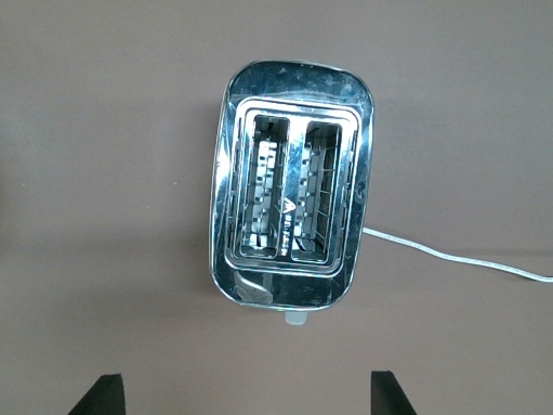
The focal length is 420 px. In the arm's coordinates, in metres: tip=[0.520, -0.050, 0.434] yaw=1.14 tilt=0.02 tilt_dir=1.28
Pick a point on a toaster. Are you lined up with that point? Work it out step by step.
Toaster: pixel (290, 198)
Spot straight below the gripper: (256, 256)
Offset right in the picture ≈ 0.034 m
Offset up in the picture ≈ 0.058 m
Picture right, in the arm's axes = (cos(yaw), sin(yaw)) = (cos(1.14), sin(1.14)) = (0.418, 0.909)
Picture up, in the arm's axes = (-sin(yaw), cos(yaw)) = (-0.909, 0.418)
Move = offset right × picture right + offset up × picture up = 0.034 × (0.418, 0.909) + 0.058 × (-0.909, 0.418) = (-0.039, 0.055) m
New position = tip + move = (0.520, -0.050) + (-0.039, 0.055) = (0.481, 0.005) m
Distance to move = √((-0.039)² + 0.055²) = 0.067 m
Lined up (within 0.02 m)? 0.067 ≥ 0.02, so no
